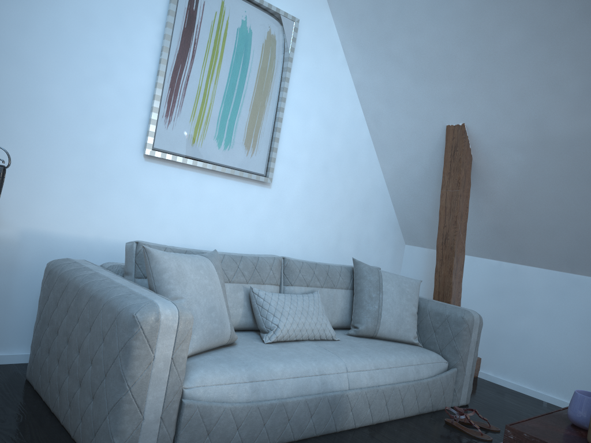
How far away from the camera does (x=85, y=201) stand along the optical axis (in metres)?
2.84

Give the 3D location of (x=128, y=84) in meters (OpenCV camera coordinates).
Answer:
(-0.95, -0.78, 2.93)

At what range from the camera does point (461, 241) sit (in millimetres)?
3760

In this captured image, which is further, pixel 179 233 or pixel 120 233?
pixel 179 233

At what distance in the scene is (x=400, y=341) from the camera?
3226 millimetres

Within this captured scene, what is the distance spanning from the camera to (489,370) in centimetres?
407

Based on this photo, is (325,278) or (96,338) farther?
(325,278)

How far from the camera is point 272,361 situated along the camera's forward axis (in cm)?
234

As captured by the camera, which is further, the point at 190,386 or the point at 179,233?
the point at 179,233

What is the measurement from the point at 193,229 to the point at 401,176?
1.92 metres

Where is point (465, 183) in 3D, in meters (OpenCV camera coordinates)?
(1.23, -0.27, 3.71)

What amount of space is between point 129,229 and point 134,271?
0.66m

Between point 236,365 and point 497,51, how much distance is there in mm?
2445

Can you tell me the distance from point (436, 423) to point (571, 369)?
1399mm

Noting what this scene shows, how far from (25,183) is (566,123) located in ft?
10.2

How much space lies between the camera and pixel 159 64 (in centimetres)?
301

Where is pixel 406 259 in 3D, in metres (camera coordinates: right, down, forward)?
(1.03, 0.35, 4.79)

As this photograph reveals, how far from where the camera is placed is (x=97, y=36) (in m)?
2.79

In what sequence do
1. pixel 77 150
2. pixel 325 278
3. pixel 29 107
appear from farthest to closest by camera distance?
pixel 325 278
pixel 77 150
pixel 29 107

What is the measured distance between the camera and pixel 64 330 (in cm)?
216

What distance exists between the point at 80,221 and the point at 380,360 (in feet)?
5.96

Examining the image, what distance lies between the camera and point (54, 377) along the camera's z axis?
218 cm

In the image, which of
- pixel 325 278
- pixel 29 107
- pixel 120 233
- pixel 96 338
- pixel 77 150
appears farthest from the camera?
pixel 325 278
